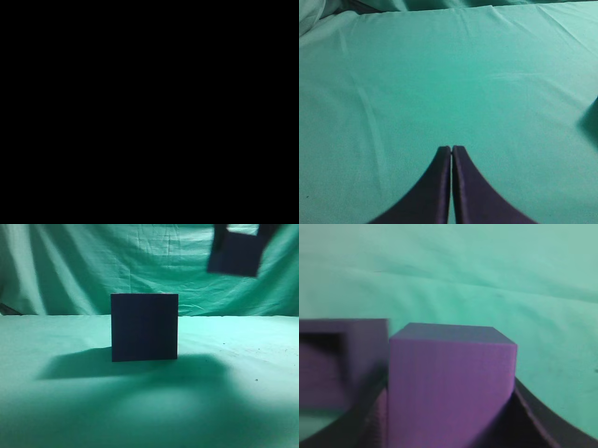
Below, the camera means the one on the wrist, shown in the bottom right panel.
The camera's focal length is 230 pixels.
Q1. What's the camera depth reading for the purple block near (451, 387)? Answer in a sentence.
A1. It's about 0.095 m away.

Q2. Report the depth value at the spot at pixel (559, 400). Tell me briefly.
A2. 0.251 m or so.

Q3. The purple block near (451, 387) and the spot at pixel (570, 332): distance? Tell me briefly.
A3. About 0.196 m.

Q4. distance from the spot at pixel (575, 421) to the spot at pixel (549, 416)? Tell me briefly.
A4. ~0.211 m

